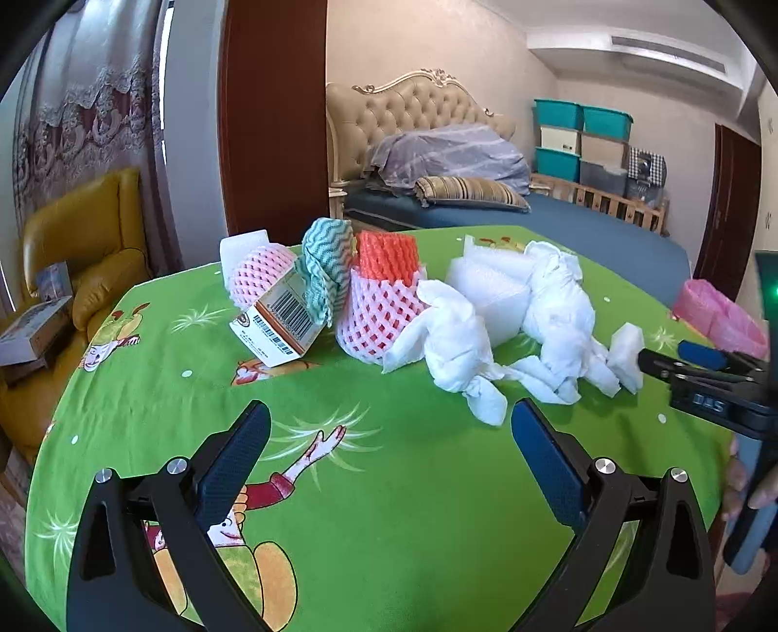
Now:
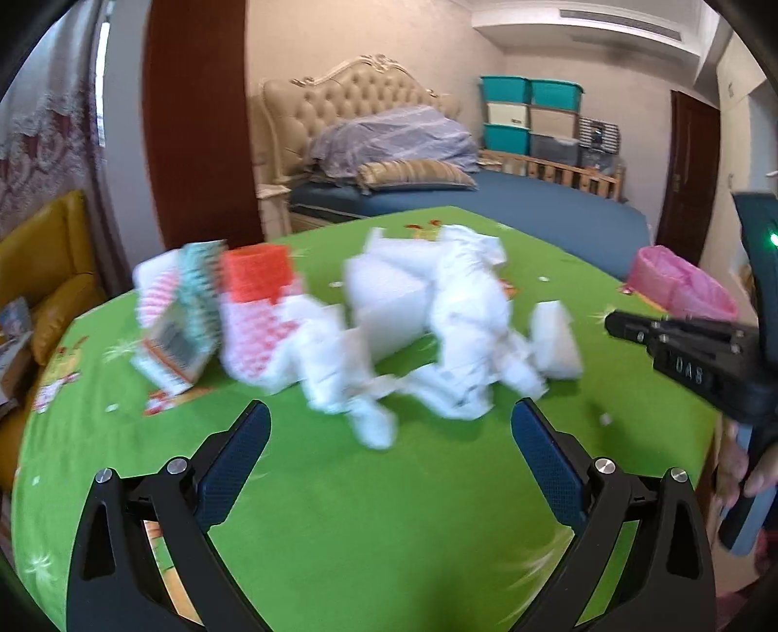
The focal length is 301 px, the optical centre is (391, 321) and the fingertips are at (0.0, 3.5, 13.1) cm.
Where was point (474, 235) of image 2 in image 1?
[559, 252]
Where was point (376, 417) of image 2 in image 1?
[491, 397]
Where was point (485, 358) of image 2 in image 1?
[580, 354]
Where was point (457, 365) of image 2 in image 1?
[557, 358]
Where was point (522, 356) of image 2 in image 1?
[602, 359]
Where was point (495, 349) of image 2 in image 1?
[587, 348]
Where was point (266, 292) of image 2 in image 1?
[397, 274]
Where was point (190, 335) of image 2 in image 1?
[310, 306]
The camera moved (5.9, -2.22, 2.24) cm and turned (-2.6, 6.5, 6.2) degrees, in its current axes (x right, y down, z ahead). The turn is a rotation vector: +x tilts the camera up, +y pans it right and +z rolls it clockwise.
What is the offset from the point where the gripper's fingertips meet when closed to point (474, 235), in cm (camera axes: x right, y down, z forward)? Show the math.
Match in image 1: (559, 252)
Lens distortion: too large to triangulate
Depth by eye ≈ 27.8 cm
Right of the camera ≈ 8.1 cm
Down from the camera ≈ -8.4 cm
From the fingertips = (right, down, depth) - fingertips = (8.1, -8.4, 27.8) - (0.0, 3.5, 13.1) = (8.1, -11.9, 14.7) cm
Between the fingers? no
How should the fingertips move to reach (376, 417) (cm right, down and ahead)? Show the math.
Match in image 1: (491, 397)
Lens distortion: too large to triangulate
Depth by eye ≈ 17.4 cm
Right of the camera ≈ -0.9 cm
Down from the camera ≈ 5.8 cm
From the fingertips = (right, down, depth) - fingertips = (-0.9, 5.8, 17.4) - (0.0, 3.5, 13.1) = (-0.9, 2.3, 4.3) cm
Between the fingers? no
